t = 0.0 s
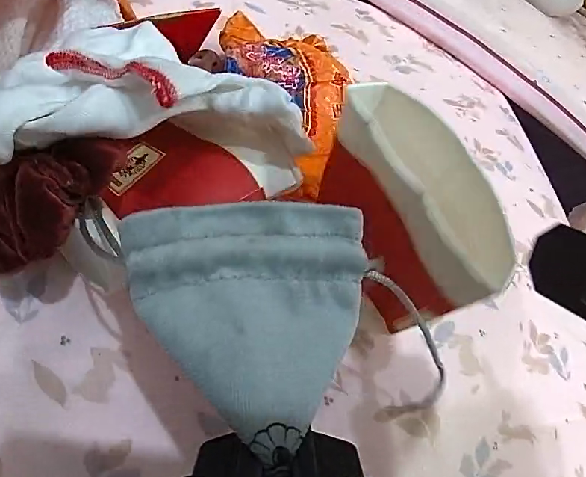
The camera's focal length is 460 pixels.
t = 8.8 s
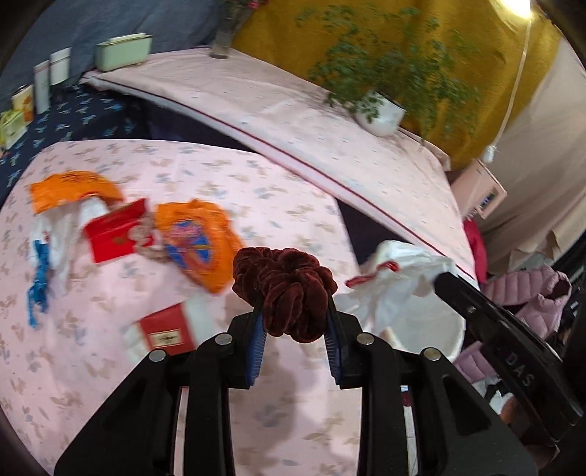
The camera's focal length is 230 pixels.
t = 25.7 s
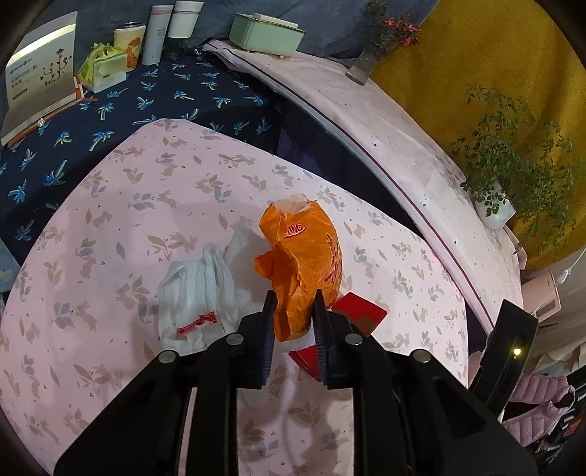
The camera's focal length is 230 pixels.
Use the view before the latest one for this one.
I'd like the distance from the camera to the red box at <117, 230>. The red box at <117, 230> sits about 8.7 in away.
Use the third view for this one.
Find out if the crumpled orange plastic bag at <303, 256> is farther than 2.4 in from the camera Yes.
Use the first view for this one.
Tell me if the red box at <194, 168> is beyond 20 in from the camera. No.
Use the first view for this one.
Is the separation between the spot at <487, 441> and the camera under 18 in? Yes.
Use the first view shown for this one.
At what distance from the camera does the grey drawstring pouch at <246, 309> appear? Somewhere near 4.5 in.
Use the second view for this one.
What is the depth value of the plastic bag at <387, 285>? 6.1 in, roughly.
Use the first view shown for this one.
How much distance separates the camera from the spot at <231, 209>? The camera is 4.8 in from the spot at <231, 209>.
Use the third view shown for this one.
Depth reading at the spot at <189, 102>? Estimated at 14.2 in.
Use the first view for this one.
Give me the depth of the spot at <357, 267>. Roughly 5.0 in from the viewpoint.
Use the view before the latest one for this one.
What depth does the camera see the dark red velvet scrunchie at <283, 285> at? It's about 4.3 in away.
